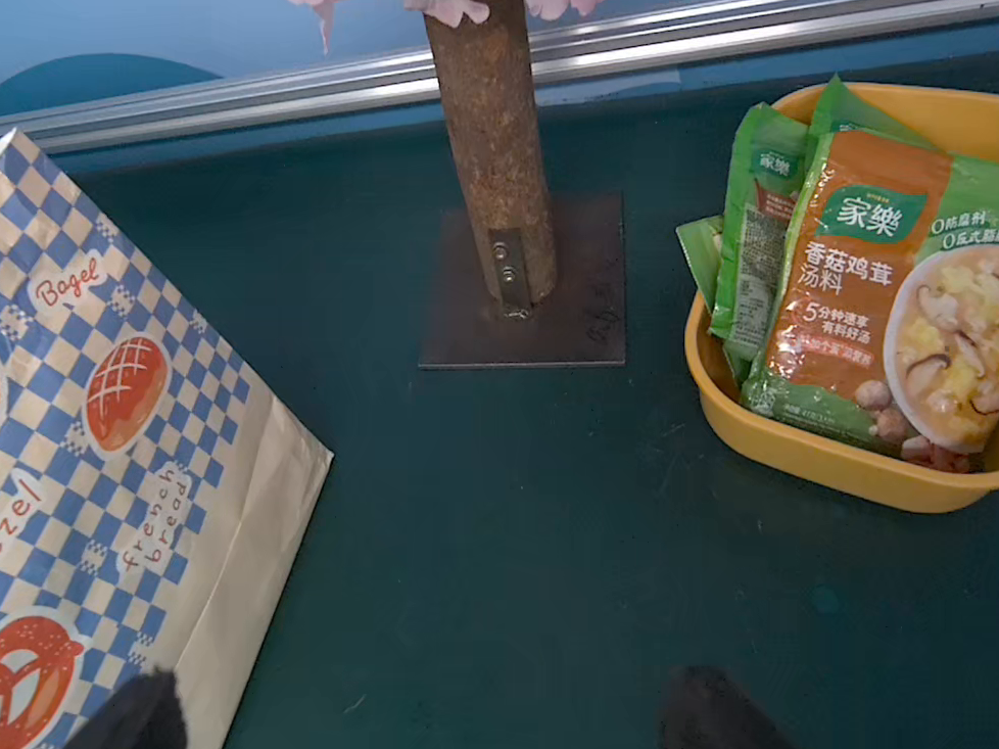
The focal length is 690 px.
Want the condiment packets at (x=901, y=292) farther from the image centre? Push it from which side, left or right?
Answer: left
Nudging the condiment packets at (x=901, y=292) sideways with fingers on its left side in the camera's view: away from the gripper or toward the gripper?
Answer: away from the gripper
